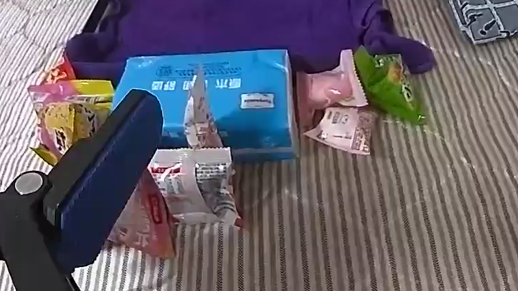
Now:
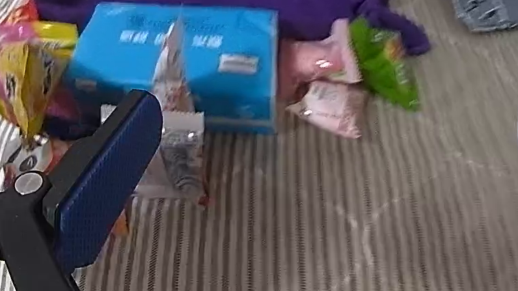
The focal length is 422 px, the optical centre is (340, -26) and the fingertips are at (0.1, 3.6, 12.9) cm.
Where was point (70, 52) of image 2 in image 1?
[109, 105]
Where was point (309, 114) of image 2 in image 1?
[326, 137]
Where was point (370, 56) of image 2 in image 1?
[375, 80]
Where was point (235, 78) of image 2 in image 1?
[255, 113]
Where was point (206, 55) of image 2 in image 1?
[229, 96]
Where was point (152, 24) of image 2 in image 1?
[178, 73]
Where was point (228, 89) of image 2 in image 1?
[250, 124]
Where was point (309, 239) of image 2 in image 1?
[333, 248]
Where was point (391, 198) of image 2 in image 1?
[404, 205]
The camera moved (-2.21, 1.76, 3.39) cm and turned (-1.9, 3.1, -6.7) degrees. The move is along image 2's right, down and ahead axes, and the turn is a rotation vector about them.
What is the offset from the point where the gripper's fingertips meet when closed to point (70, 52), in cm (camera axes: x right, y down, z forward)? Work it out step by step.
Same point in image 1: (109, 105)
Lens distortion: too large to triangulate
Estimated depth ≈ 26.9 cm
Right of the camera ≈ -20.5 cm
Down from the camera ≈ 5.9 cm
Offset = (right, down, depth) − fingertips = (-20.5, 5.9, 26.9) − (0.1, 3.6, 12.9) = (-20.6, 2.3, 14.0) cm
Would closing now pinch that exact spot? no
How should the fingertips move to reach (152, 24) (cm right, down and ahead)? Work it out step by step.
Same point in image 1: (178, 73)
Lens distortion: too large to triangulate
Estimated depth ≈ 29.4 cm
Right of the camera ≈ -14.2 cm
Down from the camera ≈ 3.8 cm
Offset = (right, down, depth) − fingertips = (-14.2, 3.8, 29.4) − (0.1, 3.6, 12.9) = (-14.3, 0.2, 16.5) cm
Would closing now pinch that exact spot? no
